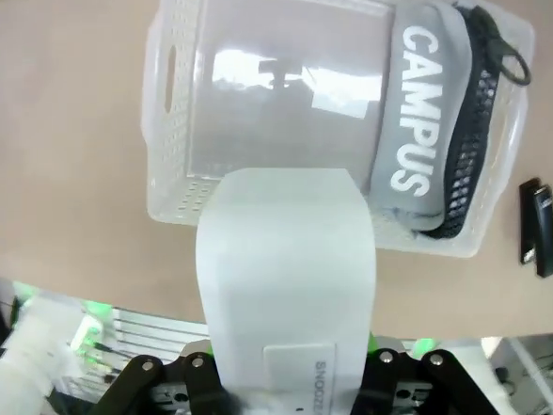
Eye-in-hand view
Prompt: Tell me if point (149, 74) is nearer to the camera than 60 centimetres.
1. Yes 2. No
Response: 1

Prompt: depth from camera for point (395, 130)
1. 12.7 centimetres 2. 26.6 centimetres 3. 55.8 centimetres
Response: 2

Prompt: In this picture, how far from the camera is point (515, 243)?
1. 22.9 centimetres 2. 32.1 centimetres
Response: 2

